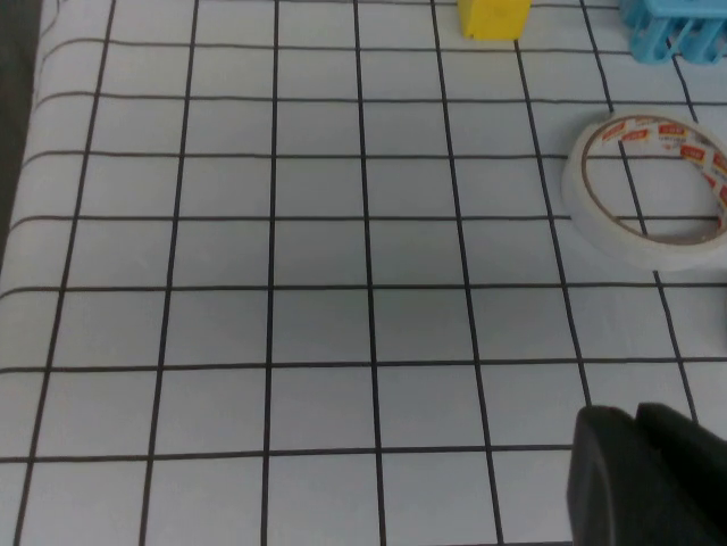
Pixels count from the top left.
Distance between the surface at <649, 42> and the tape roll @ <646, 189> please
Give it in inches. Use a full sentence.
The Euclidean distance from the surface at <649, 42> to the tape roll @ <646, 189> measures 3.9 inches.
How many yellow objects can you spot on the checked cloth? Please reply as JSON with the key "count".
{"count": 1}
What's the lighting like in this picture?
Rather dim, with soft shadows
I want to know how far the tape roll @ <646, 189> is from the camera. Give it in inches. Use a full sentence.
The tape roll @ <646, 189> sits 15.2 inches from the camera.
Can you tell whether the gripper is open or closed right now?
It can't be told for sure, as only a dark part at the bottom right corner is in view.
Work out whether the surface at <652, 420> or the surface at <147, 497> is the more distant one. Use a full sentence.
Ranking the surface at <652, 420> and the surface at <147, 497> by depth, the farther comes out as the surface at <147, 497>.
